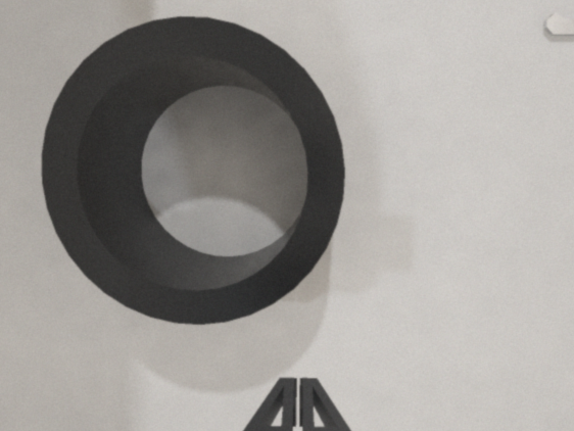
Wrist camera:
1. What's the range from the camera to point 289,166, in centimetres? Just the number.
17.3
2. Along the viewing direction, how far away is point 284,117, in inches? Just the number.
6.7
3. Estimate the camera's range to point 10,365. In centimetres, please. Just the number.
19.6
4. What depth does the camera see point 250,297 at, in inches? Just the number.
5.2
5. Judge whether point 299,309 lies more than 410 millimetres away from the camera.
No.
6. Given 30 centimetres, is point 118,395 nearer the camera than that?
Yes.
